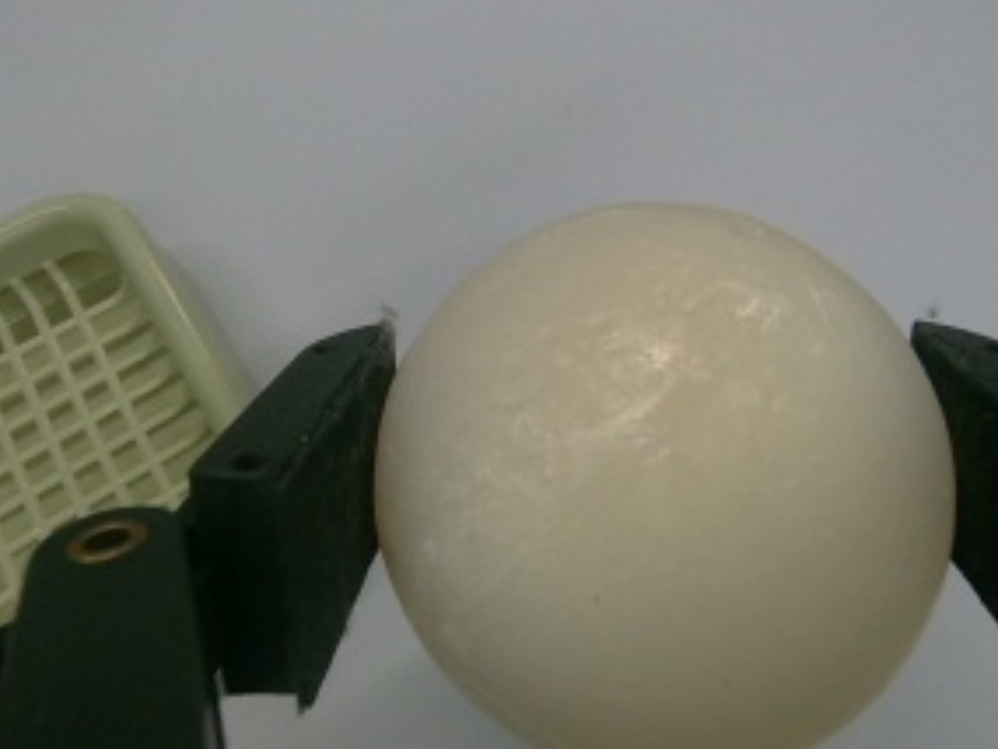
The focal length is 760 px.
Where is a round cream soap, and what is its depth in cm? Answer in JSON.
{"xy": [667, 467], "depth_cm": 7.3}
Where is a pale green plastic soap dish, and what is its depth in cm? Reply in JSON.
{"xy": [36, 386], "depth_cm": 18.6}
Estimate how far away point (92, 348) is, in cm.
19.2
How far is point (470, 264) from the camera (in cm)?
22.3
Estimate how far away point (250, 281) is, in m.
0.221
